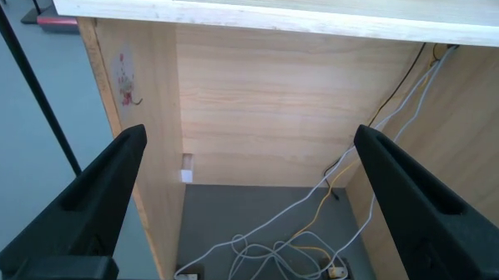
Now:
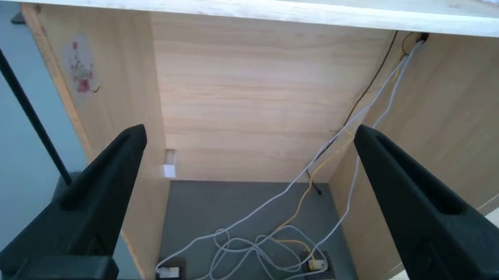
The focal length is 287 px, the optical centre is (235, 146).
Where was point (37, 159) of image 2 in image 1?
[51, 162]
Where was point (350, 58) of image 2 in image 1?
[376, 63]
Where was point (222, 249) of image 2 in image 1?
[240, 256]
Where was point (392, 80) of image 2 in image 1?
[420, 85]
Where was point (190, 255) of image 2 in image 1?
[209, 262]
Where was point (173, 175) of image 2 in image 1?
[191, 180]
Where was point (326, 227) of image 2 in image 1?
[345, 234]
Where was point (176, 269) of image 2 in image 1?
[194, 276]
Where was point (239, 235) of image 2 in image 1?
[257, 241]
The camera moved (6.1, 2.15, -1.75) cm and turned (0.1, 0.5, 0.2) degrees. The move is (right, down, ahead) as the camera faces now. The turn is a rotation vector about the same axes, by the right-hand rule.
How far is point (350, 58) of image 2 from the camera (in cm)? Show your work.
In image 1: (376, 63)
Lens distortion: small
Corrected for the turn = (376, 63) rotated by (-0.1, -0.5, -0.2) degrees = (373, 63)
Disparity in x = 373 - 350 = 23 px
Pixels from centre = 373 - 235 = 138 px
Depth = (focal length * move right - pixels from centre * move ahead) / disparity = (287 * 6.1 - 138 * (-1.75)) / 23 = (1750.7 - (-241.5)) / 23 = 1992.2 / 23 = 86.6 cm
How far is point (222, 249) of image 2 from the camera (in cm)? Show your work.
In image 1: (240, 256)
Lens distortion: small
Corrected for the turn = (240, 256) rotated by (-0.1, -0.5, -0.2) degrees = (238, 257)
Disparity in x = 238 - 222 = 16 px
Pixels from centre = 238 - 235 = 3 px
Depth = (focal length * move right - pixels from centre * move ahead) / disparity = (287 * 6.1 - 3 * (-1.75)) / 16 = (1750.7 - (-5.25)) / 16 = 1755.95 / 16 = 109.7 cm
